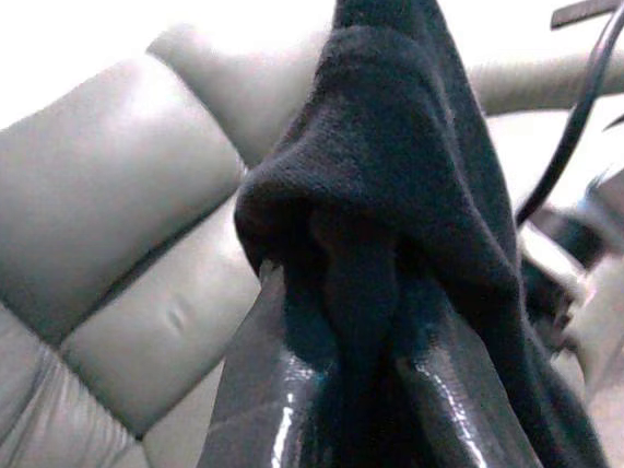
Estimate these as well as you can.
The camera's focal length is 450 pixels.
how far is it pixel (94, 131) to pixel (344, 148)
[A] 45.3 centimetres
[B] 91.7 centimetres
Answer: [B] 91.7 centimetres
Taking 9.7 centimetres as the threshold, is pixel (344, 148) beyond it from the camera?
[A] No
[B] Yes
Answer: [A] No
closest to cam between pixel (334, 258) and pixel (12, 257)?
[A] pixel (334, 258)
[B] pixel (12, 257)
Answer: [A] pixel (334, 258)
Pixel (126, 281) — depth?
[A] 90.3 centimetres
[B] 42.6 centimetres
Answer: [A] 90.3 centimetres
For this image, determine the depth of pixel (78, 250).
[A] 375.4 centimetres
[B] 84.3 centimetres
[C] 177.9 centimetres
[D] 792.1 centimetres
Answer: [B] 84.3 centimetres
